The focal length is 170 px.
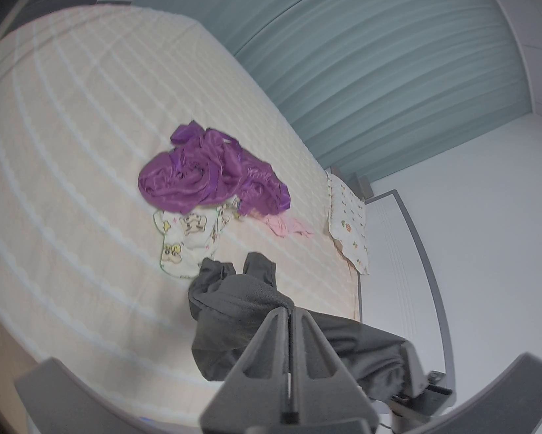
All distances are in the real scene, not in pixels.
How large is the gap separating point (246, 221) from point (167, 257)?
23.3cm

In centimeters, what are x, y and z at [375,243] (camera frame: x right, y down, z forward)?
(70.7, 17.6, 102.0)

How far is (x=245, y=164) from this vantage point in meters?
0.405

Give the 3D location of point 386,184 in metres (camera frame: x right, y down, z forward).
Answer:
(1.071, -0.318, 1.370)

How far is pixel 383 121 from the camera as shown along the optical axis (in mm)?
1160

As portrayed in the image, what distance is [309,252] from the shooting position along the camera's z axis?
65.7 centimetres

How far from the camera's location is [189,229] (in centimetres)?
29.1

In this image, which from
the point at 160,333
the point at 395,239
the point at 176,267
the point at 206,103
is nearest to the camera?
the point at 160,333

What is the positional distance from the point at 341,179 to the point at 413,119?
875 mm

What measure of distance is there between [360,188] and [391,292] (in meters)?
0.970

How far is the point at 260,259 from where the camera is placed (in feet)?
1.391

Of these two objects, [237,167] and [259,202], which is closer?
[237,167]

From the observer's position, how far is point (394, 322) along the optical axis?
2.040 ft

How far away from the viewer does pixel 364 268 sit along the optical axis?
928 mm

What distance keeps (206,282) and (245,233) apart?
183mm

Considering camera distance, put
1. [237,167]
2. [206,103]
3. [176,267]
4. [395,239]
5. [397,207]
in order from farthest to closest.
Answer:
[397,207] > [395,239] > [206,103] > [237,167] > [176,267]

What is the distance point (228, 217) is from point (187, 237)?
139 millimetres

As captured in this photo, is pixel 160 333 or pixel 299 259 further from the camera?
pixel 299 259

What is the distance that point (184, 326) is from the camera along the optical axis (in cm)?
25.3

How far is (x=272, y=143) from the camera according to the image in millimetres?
779

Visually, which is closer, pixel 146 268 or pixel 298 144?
pixel 146 268

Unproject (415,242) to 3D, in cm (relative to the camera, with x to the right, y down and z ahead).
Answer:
(88.2, 14.9, 82.7)

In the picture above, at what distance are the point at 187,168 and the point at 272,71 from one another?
1373 mm
